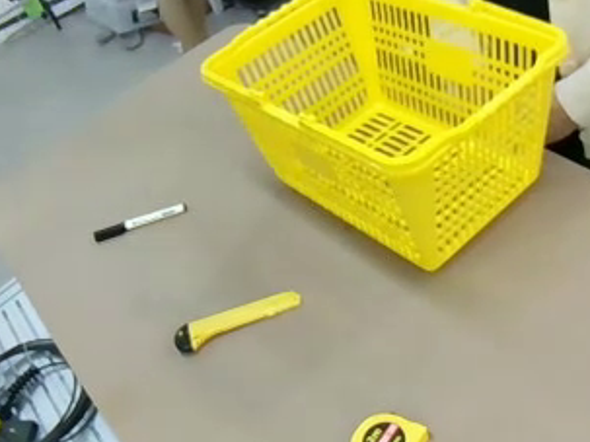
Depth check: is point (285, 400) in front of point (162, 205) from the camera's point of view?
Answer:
yes
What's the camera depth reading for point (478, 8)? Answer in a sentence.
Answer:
The scene depth at point (478, 8) is 0.736 meters.
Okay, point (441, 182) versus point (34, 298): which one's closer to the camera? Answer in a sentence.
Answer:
Depth-wise, of point (441, 182) and point (34, 298), the nearer is point (441, 182).
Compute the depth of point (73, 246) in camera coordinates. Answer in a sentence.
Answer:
From the viewpoint of this photo, point (73, 246) is 0.961 meters away.
